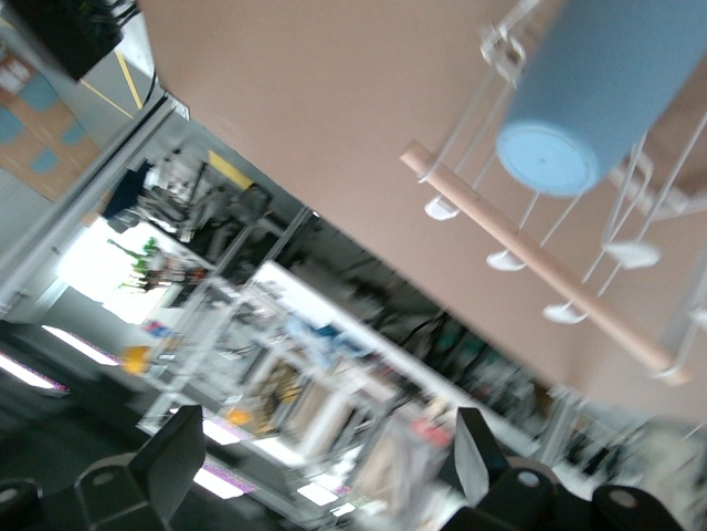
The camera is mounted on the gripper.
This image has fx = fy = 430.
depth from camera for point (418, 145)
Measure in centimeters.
around 24.7 centimeters
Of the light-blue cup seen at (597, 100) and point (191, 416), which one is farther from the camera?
the light-blue cup seen at (597, 100)
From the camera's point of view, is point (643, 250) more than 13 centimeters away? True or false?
true
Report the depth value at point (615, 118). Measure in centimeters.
around 18.6 centimeters
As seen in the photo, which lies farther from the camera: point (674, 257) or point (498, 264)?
point (674, 257)
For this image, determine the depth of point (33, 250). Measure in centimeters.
around 72.3 centimeters
